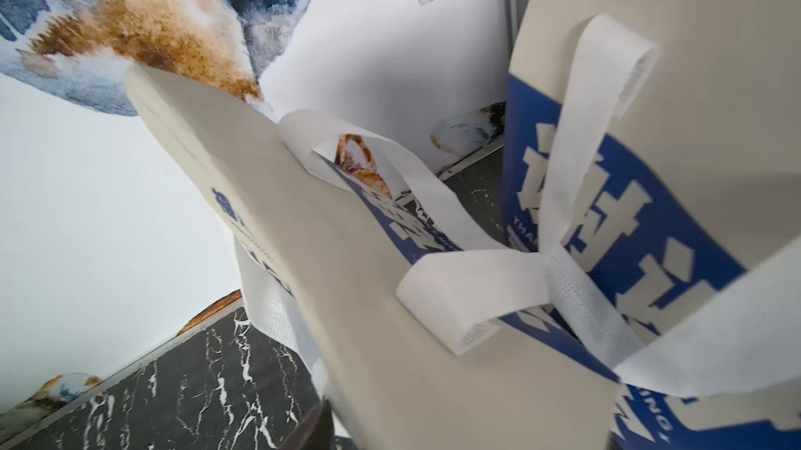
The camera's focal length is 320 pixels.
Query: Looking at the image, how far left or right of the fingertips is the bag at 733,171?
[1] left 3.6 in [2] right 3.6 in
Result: 2
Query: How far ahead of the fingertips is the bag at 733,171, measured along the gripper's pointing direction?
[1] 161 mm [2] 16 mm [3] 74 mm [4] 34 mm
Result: 4
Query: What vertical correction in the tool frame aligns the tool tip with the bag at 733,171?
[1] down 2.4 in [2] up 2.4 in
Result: 2
